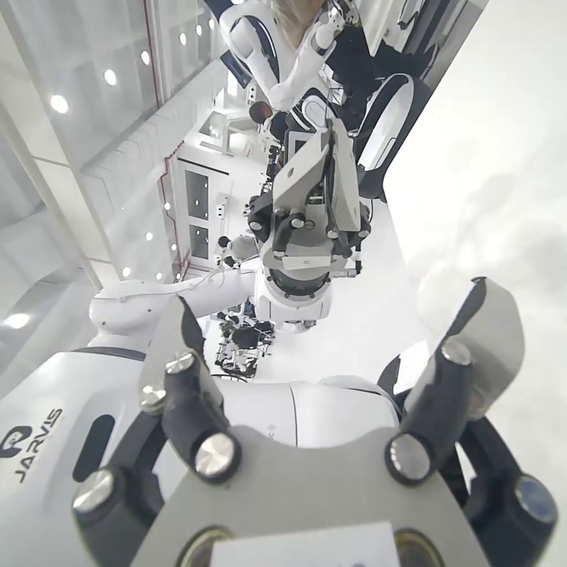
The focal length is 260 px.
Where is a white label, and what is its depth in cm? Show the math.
Location: (355, 558)
Edges: (211, 557), (397, 557)
Apparent size = 397 - 211 = 186 px
Actual size: about 3.3 cm
Distance = focal length * actual size / apparent size = 260 * 3.3 / 186 = 4.6 cm
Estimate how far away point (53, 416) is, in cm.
30.1
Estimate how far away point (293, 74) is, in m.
1.187
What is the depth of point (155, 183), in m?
5.275
